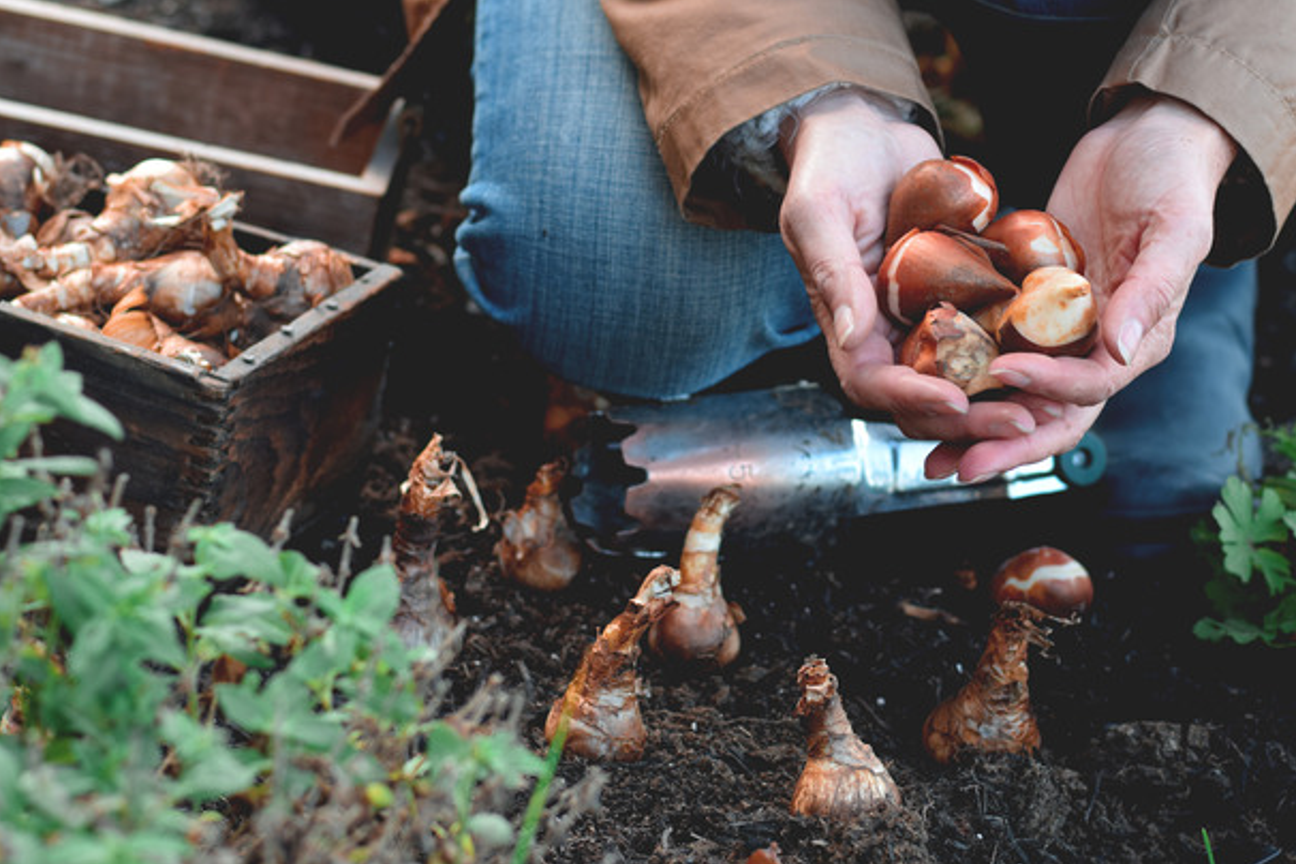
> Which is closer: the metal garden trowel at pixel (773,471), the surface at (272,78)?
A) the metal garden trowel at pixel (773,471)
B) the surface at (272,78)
A)
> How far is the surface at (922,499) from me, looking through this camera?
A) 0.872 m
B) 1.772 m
A)
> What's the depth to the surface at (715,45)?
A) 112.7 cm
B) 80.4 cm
B)
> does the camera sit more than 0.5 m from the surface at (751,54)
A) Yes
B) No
A)
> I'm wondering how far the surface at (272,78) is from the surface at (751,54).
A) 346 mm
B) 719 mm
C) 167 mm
A)
